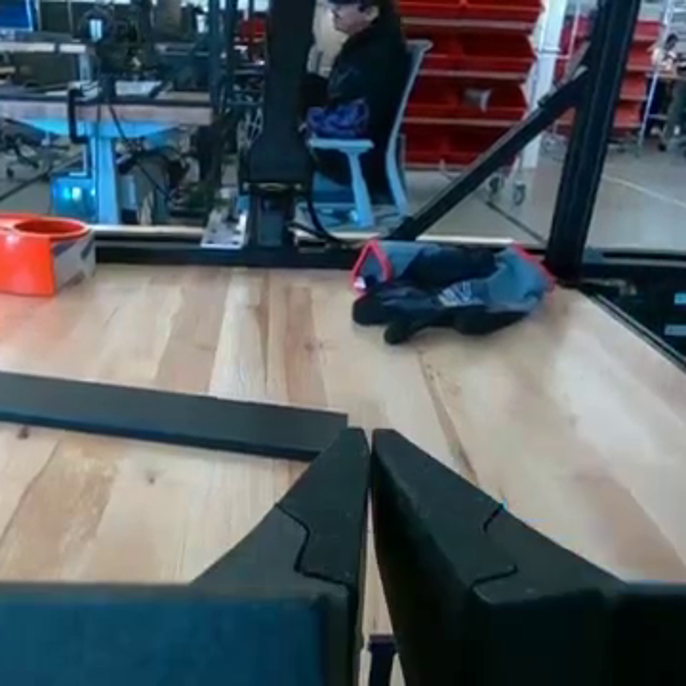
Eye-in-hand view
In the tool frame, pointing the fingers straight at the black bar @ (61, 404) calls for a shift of 18.8 cm left and 12.9 cm down.
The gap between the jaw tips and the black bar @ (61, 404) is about 37.3 cm.
